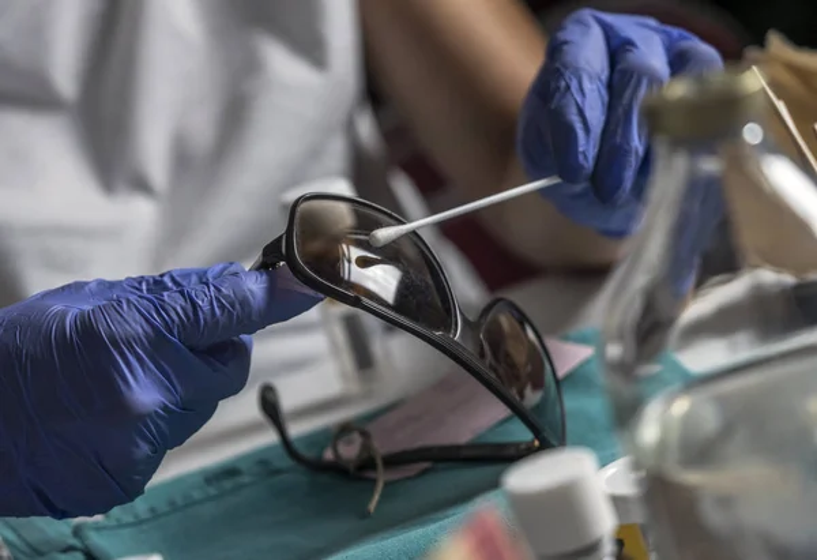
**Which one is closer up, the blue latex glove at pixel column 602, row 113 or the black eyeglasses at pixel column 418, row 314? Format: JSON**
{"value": "black eyeglasses"}

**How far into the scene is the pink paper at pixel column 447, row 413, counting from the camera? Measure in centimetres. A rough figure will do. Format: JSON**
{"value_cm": 63}

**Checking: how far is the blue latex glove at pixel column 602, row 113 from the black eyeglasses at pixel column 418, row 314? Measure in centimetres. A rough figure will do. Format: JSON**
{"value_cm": 14}

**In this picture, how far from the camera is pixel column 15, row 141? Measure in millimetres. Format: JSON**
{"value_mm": 732}

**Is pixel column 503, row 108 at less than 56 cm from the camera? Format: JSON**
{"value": false}

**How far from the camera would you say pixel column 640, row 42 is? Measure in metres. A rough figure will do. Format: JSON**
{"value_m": 0.65}

